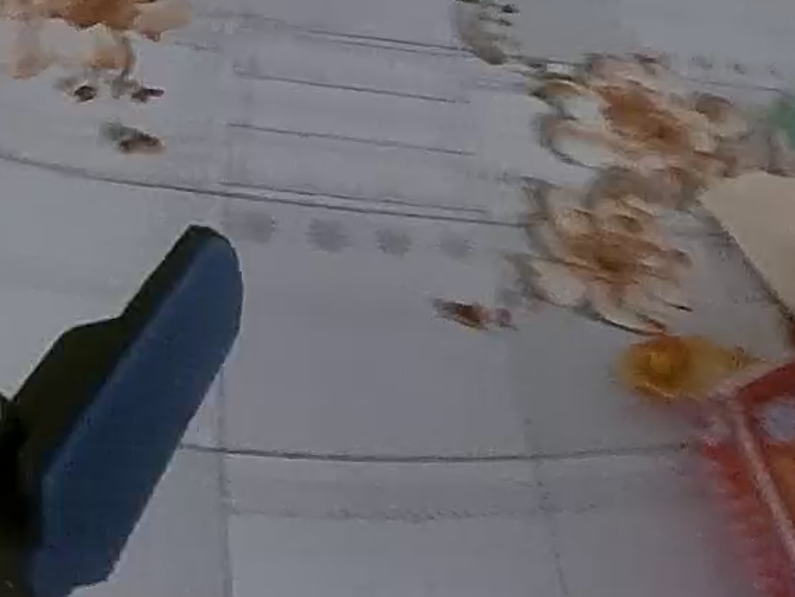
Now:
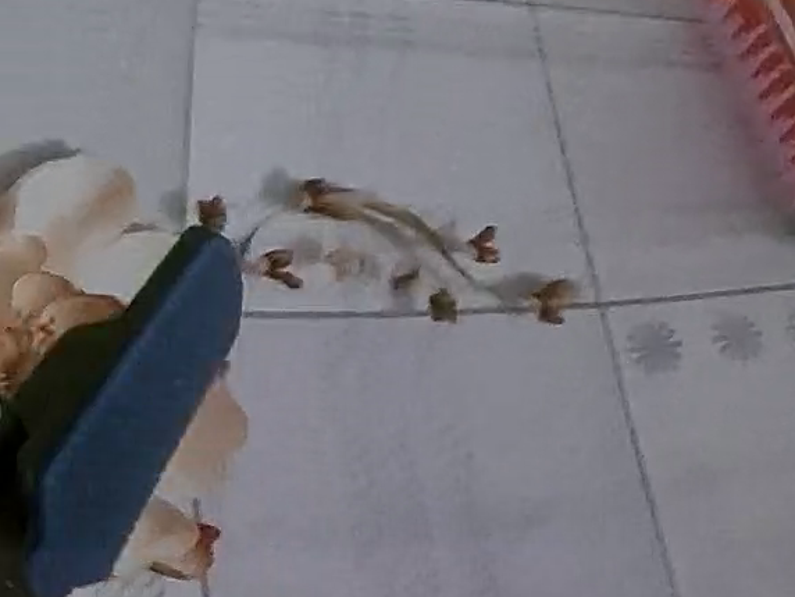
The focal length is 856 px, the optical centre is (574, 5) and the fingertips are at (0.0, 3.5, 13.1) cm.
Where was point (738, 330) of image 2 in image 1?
out of view
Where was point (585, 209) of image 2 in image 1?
out of view
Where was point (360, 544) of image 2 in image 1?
out of view
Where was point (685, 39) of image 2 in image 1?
[679, 471]
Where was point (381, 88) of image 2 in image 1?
[403, 559]
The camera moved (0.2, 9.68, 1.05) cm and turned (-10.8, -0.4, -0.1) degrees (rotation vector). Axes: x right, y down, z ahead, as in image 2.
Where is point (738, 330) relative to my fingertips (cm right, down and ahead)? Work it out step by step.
In image 1: out of view, so can't triangulate
Depth ~ 21.3 cm
Right of the camera ~ 4.4 cm
Down from the camera ~ 8.6 cm
From the fingertips = (right, down, depth) - fingertips = (4.4, 8.6, 21.3) - (0.0, 3.5, 13.1) = (4.4, 5.1, 8.2) cm
Is that point where the fingertips would close? no
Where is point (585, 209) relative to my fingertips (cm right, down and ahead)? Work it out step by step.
In image 1: out of view, so can't triangulate
Depth ~ 22.1 cm
Right of the camera = (x - centre x) * depth / focal length = (585 - 574) * 22.1 / 856 = 0.3 cm
Down from the camera = (y - centre y) * depth / focal length = (209 - 5) * 22.1 / 856 = 5.3 cm
From the fingertips = (right, down, depth) - fingertips = (0.3, 5.3, 22.1) - (0.0, 3.5, 13.1) = (0.3, 1.8, 9.0) cm
Is that point where the fingertips would close? no
